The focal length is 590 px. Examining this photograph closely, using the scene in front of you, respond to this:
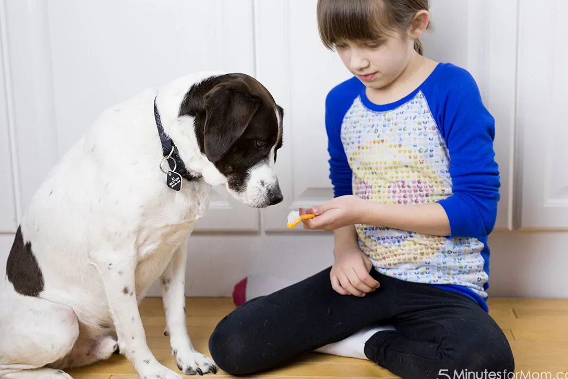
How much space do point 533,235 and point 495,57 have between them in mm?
587

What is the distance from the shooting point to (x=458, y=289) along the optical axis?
145 cm

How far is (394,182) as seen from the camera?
4.86 feet

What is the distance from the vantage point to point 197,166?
1338mm

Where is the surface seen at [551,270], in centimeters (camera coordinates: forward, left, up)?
(194, -88, -27)

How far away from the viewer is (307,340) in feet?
4.85

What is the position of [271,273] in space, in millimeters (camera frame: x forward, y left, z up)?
(2049, 43, -292)

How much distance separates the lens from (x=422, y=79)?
1.47m

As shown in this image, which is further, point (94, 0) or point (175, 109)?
point (94, 0)

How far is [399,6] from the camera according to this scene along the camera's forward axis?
1365 millimetres

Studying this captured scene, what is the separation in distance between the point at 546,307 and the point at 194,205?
119 cm

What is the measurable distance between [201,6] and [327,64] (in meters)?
0.45

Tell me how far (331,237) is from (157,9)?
3.10 feet

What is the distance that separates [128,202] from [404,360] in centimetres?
73

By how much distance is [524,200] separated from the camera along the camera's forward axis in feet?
6.23

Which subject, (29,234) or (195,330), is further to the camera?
(195,330)

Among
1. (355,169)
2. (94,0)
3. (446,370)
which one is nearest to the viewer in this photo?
(446,370)

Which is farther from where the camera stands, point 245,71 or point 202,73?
point 245,71

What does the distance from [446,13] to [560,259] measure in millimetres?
872

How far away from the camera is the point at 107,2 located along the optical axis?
1.92 meters

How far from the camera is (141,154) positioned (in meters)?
1.34

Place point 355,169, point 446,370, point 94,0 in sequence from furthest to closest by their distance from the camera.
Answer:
point 94,0, point 355,169, point 446,370

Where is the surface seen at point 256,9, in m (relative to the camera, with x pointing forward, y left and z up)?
(1.89, 0.09, 0.58)
